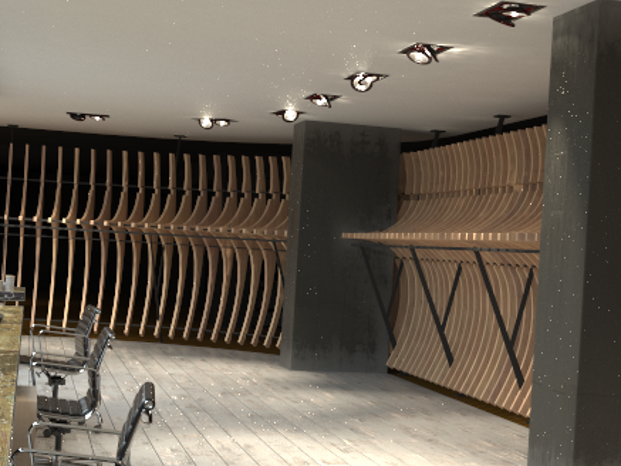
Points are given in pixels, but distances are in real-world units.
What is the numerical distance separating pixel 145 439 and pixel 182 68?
3391mm

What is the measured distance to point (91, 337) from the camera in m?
17.3

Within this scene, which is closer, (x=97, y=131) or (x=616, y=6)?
(x=616, y=6)

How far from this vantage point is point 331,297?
554 inches

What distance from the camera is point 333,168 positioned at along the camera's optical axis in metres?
14.1

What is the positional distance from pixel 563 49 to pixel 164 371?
23.4 feet

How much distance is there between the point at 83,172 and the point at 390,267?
18414mm

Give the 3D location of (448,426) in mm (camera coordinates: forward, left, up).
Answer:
(9955, -1097, -1543)

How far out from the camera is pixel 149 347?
15999 millimetres

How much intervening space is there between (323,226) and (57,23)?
5.81 m

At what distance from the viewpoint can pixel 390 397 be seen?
11.8 m

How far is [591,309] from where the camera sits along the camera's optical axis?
6.64m

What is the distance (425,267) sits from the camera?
44.3ft

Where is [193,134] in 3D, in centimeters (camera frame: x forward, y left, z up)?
(1682, 153, 130)

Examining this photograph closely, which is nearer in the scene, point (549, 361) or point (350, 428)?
point (549, 361)

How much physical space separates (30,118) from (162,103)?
3.44 m

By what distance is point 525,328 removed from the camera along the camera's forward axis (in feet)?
35.5

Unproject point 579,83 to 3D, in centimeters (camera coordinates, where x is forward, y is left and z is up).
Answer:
(685, -148, 83)

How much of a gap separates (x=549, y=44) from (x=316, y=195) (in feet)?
20.0

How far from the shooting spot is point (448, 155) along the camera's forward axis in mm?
13169

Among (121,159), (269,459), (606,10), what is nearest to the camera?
(606,10)

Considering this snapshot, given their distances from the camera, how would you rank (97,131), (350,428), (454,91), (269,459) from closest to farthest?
1. (269,459)
2. (350,428)
3. (454,91)
4. (97,131)

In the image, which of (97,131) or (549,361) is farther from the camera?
(97,131)
